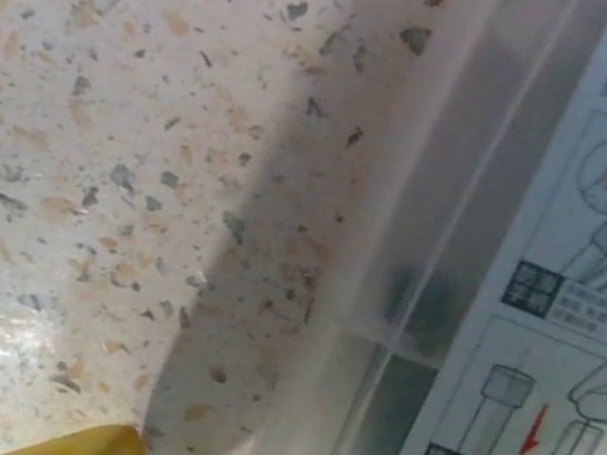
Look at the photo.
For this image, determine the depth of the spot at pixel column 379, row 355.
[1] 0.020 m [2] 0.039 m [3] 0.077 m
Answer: 3
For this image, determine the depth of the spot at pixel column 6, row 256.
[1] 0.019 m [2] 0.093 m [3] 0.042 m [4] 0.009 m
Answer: 2
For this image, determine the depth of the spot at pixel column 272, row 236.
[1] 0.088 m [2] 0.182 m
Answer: 1
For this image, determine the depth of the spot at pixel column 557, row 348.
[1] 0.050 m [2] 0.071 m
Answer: 2
